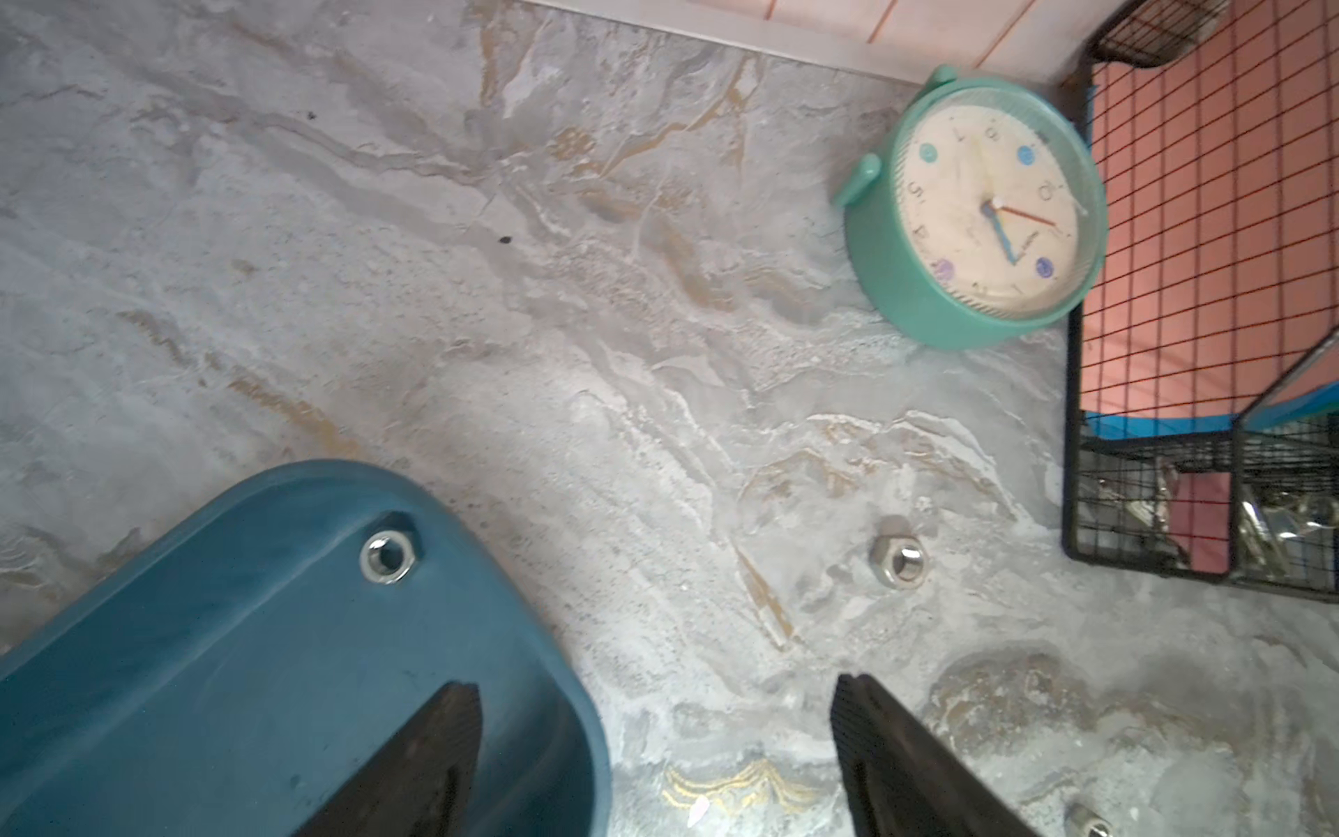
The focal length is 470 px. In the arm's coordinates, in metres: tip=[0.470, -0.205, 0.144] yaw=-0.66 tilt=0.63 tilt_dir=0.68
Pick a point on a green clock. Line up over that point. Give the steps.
Green clock: pixel (973, 204)
Where the gripper would land: (613, 583)
Error right in the image ~ 0.174 m
Error up in the image ~ 0.172 m
Image right, in the arm's axes = (cos(yaw), sin(yaw)) = (cos(-0.66), sin(-0.66)) = (0.790, -0.613)
Image up, in the arm's axes = (-sin(yaw), cos(yaw)) = (0.613, 0.790)
Move = error right * image right + error up * image up = 0.174 * (0.790, -0.613) + 0.172 * (0.613, 0.790) = (0.243, 0.029) m
Target = tip + move = (0.470, -0.205) + (0.243, 0.029) = (0.713, -0.176) m
Distance to move = sqrt(0.243**2 + 0.029**2) = 0.245 m
Lined up before the move (within 0.02 m)? 0.245 >= 0.02, so no
